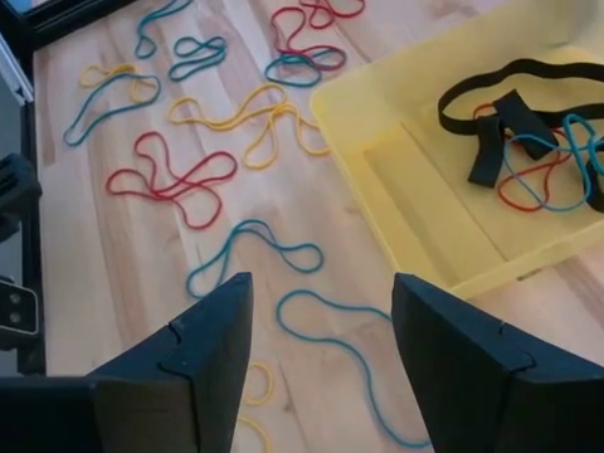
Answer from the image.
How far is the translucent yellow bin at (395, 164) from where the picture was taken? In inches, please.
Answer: 13.7 inches.
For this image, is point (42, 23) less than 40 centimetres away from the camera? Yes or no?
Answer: No.
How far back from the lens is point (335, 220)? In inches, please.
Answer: 13.2 inches.
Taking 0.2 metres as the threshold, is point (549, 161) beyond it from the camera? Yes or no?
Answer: Yes.
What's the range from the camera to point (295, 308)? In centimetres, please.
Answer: 30.9 centimetres.
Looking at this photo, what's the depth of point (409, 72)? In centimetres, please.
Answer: 33.2 centimetres.
